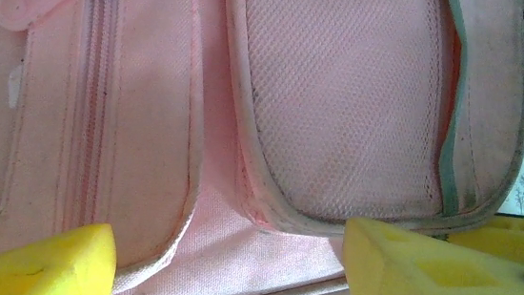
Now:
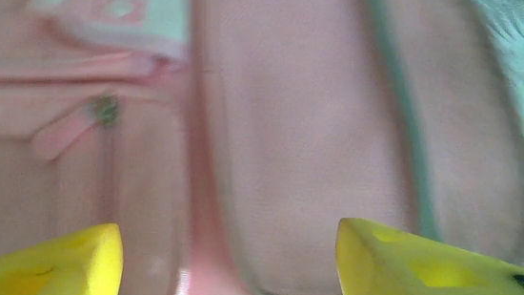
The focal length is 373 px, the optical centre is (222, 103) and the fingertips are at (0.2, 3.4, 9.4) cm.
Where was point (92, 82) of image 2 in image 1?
out of view
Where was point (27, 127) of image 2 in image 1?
out of view
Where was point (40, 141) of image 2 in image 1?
[4, 4]
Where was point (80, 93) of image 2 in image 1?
out of view
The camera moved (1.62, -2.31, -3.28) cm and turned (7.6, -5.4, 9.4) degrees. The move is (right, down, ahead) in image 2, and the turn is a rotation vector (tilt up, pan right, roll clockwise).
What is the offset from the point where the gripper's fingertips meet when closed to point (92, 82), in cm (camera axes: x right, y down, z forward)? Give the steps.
Match in image 1: out of view, so can't triangulate
Depth ≈ 18.0 cm
Right of the camera = (x − centre x) × depth ÷ focal length = (92 − 222) × 18.0 ÷ 373 = -6.3 cm
Down from the camera = (y − centre y) × depth ÷ focal length = (82 − 103) × 18.0 ÷ 373 = -1.0 cm
From the fingertips = (right, down, depth) − fingertips = (-6.3, -1.0, 18.0) − (0.2, 3.4, 9.4) = (-6.5, -4.4, 8.6) cm
Would the fingertips close on that exact spot? no
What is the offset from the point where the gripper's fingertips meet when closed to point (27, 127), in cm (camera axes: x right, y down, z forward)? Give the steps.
Match in image 1: out of view, so can't triangulate
Depth ≈ 16.7 cm
Right of the camera = (x − centre x) × depth ÷ focal length = (27 − 222) × 16.7 ÷ 373 = -8.7 cm
Down from the camera = (y − centre y) × depth ÷ focal length = (127 − 103) × 16.7 ÷ 373 = 1.1 cm
From the fingertips = (right, down, depth) − fingertips = (-8.7, 1.1, 16.7) − (0.2, 3.4, 9.4) = (-8.9, -2.3, 7.3) cm
Would the fingertips close on that exact spot? no
